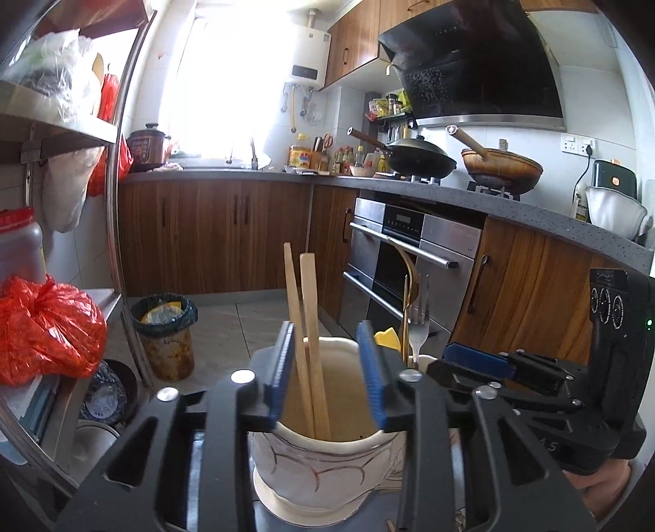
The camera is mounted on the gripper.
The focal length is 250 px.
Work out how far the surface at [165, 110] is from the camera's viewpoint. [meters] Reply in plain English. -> The surface at [165, 110] lies at roughly 1.259 m from the camera.
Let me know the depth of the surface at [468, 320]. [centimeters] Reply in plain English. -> The surface at [468, 320] lies at roughly 56.1 cm from the camera.
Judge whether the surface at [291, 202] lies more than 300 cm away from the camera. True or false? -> false
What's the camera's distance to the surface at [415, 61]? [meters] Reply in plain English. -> The range from the camera to the surface at [415, 61] is 0.926 m.
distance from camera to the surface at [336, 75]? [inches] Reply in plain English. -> Looking through the camera, the surface at [336, 75] is about 55.5 in away.
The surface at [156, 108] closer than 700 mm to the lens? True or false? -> false
